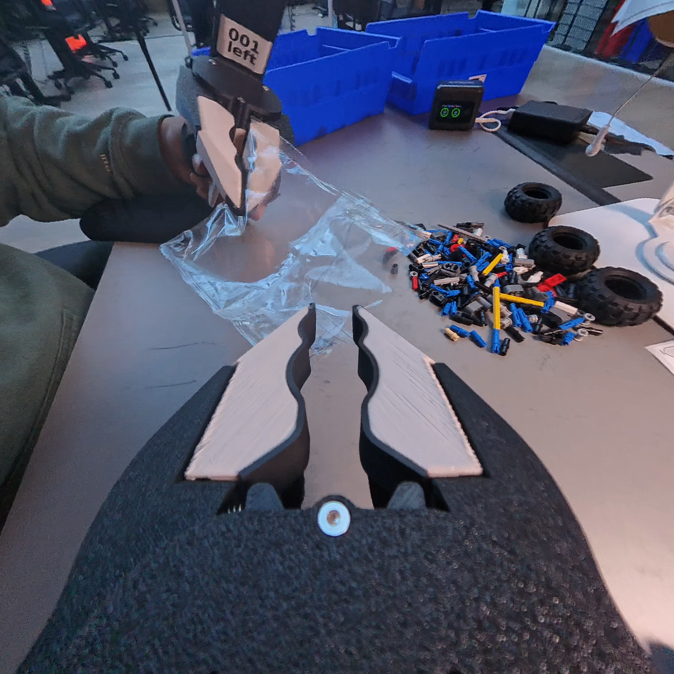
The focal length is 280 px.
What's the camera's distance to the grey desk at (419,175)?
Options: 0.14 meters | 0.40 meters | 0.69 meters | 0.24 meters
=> 0.40 meters
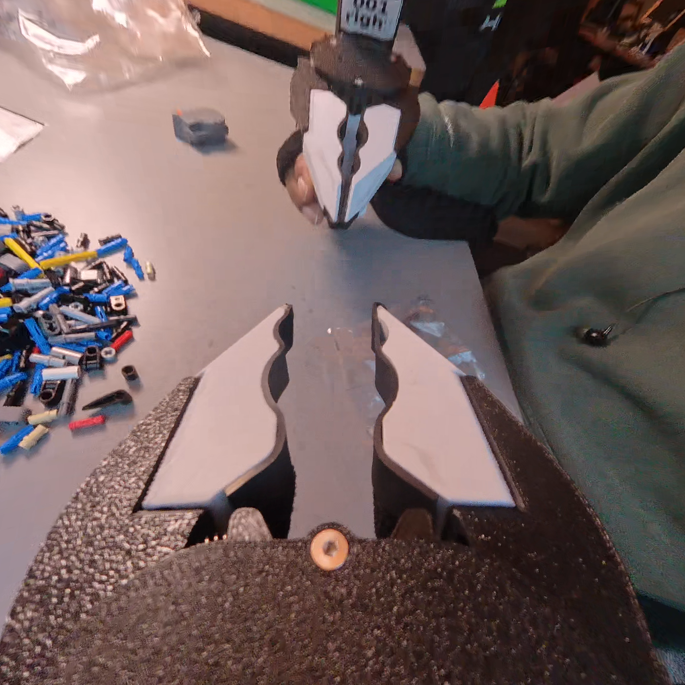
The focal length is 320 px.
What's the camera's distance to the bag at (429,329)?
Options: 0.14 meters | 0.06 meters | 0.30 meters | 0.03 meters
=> 0.30 meters
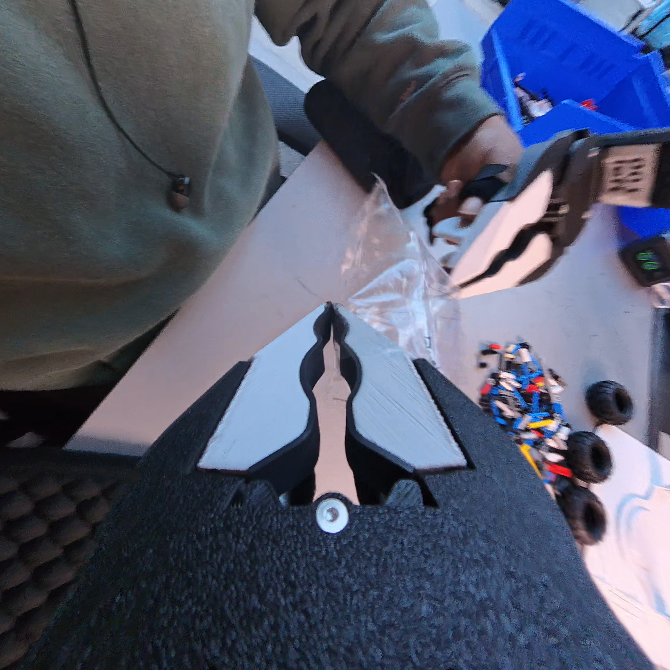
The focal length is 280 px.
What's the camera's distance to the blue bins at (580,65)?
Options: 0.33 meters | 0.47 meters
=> 0.47 meters
